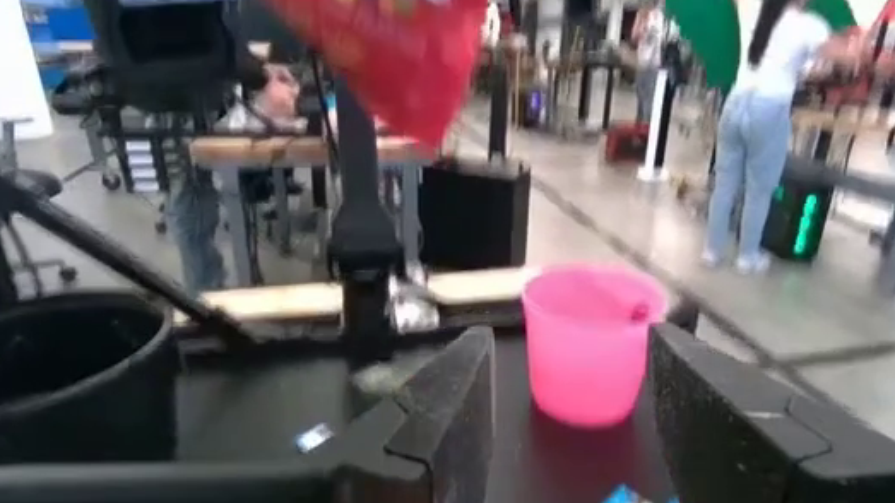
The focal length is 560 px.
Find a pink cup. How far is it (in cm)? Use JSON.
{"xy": [592, 307], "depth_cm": 63.4}
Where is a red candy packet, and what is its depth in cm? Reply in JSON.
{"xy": [387, 11], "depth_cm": 12.2}
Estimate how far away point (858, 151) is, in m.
3.57
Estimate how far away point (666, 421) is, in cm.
9.4
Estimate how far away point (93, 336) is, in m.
0.49
